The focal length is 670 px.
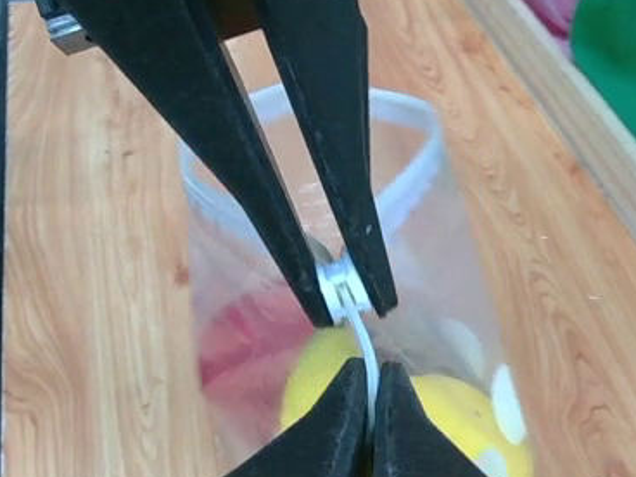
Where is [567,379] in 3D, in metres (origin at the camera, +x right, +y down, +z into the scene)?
(0.174, 0.098, 0.446)

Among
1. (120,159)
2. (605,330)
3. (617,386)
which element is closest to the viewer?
(617,386)

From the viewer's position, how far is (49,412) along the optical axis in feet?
1.373

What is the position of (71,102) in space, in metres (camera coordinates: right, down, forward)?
(-0.202, -0.111, 0.597)

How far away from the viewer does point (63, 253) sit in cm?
49.6

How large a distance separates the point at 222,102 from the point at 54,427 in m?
0.344

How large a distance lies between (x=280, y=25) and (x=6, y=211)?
0.452 m

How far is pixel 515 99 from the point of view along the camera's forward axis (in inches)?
25.23

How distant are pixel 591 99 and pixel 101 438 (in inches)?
18.22

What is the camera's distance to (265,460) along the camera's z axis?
0.089 meters

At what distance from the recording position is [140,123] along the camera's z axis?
0.585 meters

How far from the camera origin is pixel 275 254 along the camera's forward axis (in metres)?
0.148

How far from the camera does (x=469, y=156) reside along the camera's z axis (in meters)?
0.584

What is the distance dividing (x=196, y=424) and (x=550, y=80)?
1.427ft

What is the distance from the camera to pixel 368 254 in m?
0.147

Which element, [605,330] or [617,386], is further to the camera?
[605,330]

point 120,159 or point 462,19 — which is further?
point 462,19
